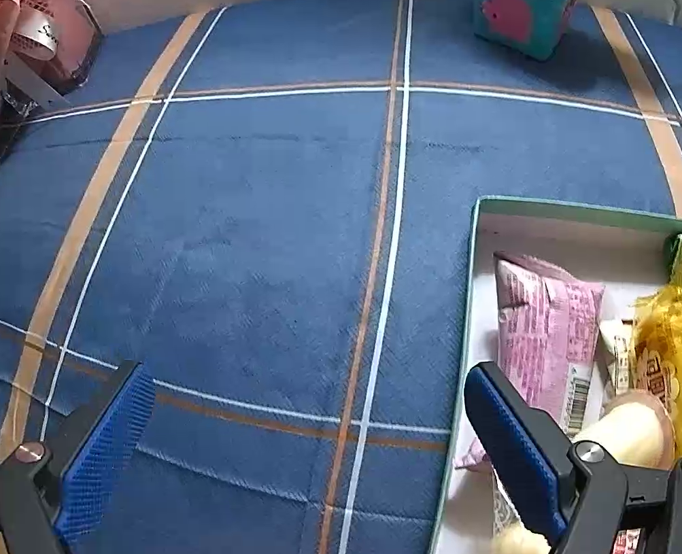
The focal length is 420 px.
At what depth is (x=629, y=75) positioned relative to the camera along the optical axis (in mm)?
260

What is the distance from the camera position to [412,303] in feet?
0.710

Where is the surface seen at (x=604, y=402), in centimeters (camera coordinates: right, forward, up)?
(13.2, 17.2, -6.4)

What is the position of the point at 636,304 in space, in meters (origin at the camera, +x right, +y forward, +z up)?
(0.154, 0.177, -0.017)

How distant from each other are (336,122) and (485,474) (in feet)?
0.766

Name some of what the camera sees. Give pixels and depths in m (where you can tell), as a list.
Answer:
- yellow bag (681, 356)
- green-edged box (475, 302): 0.206 m
- pale round bun (631, 429): 0.128 m
- pink packet (545, 328): 0.160 m

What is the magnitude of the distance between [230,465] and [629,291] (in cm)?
23.5

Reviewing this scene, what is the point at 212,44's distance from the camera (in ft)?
1.130

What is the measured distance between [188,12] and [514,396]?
1.597ft

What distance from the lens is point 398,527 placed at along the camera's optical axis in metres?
0.172

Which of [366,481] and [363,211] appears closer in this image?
[366,481]

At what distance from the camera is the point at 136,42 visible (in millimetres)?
380

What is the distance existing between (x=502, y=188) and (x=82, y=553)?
0.340m

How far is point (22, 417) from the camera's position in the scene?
216 millimetres

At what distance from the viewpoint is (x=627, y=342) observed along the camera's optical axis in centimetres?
16.9

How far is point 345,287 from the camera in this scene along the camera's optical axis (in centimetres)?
22.6

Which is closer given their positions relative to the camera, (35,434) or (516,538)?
(516,538)

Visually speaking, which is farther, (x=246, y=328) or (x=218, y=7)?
(x=218, y=7)
